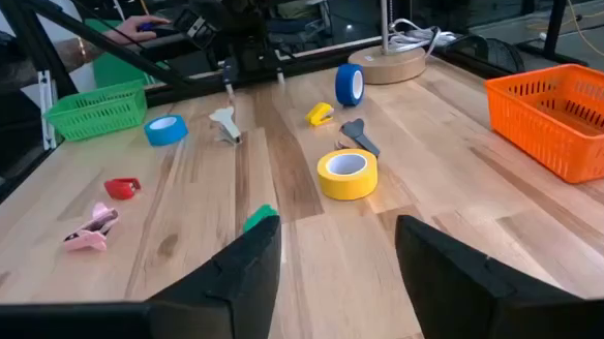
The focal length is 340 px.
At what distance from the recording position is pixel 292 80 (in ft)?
2.262

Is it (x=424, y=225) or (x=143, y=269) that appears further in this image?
(x=143, y=269)

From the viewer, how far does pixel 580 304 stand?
41 mm

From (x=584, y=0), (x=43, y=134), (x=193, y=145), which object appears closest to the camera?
(x=193, y=145)

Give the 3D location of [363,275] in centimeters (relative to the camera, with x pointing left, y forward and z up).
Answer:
(-4.8, 25.7, -8.2)

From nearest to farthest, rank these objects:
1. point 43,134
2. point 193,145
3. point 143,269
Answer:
point 143,269 → point 193,145 → point 43,134

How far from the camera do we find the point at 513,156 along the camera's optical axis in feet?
1.144

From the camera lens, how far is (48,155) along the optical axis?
1.881 ft

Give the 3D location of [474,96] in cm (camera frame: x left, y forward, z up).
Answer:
(-25.3, 48.4, 10.7)

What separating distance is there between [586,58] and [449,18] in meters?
1.346

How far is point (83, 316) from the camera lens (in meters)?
0.036

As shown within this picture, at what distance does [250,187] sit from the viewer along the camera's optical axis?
0.385 m

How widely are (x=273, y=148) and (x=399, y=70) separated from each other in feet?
0.894

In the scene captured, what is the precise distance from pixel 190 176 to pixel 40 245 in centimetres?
16.9

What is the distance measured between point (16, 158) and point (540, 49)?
3.786m

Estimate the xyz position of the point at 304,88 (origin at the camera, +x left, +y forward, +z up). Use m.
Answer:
(-0.005, 0.636, 0.153)

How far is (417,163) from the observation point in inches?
14.49

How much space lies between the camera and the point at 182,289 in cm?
6.2

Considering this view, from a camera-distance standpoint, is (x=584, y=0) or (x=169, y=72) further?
(x=584, y=0)

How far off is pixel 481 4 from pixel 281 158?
13.666ft

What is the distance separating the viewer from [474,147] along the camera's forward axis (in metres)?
0.376

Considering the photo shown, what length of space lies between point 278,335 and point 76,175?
415mm

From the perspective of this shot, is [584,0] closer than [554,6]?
No
